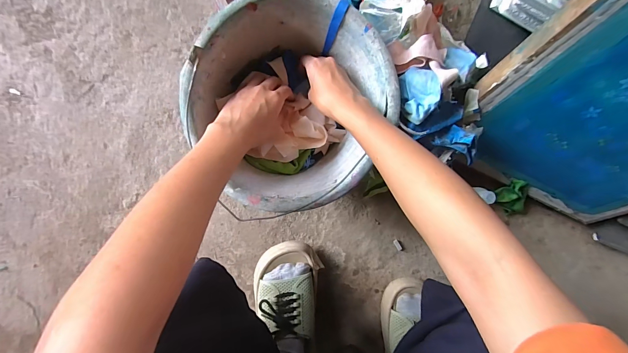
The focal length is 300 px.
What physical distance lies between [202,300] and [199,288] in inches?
0.58

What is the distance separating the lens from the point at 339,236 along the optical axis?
538 mm

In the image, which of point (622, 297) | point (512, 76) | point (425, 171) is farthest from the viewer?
point (622, 297)

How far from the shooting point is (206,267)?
373 mm

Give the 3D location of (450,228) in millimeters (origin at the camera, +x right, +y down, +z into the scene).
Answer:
(108, 41, 241)

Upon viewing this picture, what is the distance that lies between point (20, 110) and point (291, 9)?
439mm

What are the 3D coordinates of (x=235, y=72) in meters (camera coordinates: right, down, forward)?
(-0.109, -0.145, 0.422)

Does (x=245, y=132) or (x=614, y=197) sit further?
(x=614, y=197)

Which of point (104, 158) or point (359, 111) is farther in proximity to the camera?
point (104, 158)

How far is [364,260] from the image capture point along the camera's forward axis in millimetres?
544

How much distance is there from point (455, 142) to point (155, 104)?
17.79 inches

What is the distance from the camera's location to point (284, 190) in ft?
1.306

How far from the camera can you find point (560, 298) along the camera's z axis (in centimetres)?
19.8

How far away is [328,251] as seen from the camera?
21.12 inches

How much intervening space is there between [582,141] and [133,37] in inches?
26.38

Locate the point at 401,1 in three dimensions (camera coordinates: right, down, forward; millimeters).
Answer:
(112, -223, 386)

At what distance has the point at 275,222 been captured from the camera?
0.523 meters

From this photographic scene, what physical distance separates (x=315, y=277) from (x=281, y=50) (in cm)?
36.0

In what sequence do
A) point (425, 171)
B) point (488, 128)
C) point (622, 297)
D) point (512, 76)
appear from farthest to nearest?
point (622, 297) → point (488, 128) → point (512, 76) → point (425, 171)

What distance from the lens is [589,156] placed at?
0.429 metres

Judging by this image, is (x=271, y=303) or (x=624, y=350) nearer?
(x=624, y=350)

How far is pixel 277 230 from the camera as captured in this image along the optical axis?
1.722 feet

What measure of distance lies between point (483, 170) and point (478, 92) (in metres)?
0.161
